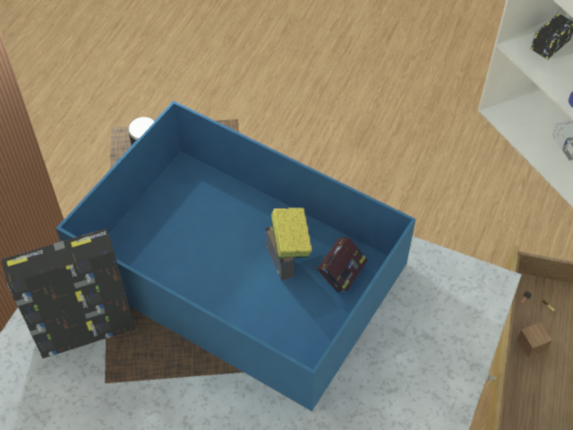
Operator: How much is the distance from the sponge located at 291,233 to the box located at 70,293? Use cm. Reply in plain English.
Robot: Straight-line distance, the sponge located at 291,233 to the box located at 70,293: 47 cm.
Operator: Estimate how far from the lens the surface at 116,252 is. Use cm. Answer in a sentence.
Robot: Along the camera's viewing axis, the surface at 116,252 is 203 cm out.
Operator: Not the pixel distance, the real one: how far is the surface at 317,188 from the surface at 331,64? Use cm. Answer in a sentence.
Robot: The estimated distance from the surface at 331,64 to the surface at 317,188 is 147 cm.
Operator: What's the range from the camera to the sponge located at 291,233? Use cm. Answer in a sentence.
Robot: The z-distance from the camera to the sponge located at 291,233 is 194 cm.
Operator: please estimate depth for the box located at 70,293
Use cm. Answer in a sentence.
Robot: The box located at 70,293 lies at roughly 174 cm from the camera.
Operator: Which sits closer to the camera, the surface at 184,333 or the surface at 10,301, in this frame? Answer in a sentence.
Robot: Of the surface at 184,333 and the surface at 10,301, the camera is closer to the surface at 184,333.
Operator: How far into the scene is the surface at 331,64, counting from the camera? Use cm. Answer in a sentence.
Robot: From the lens, the surface at 331,64 is about 336 cm away.
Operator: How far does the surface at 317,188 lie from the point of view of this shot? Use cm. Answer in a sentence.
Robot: The surface at 317,188 appears at a camera distance of 199 cm.
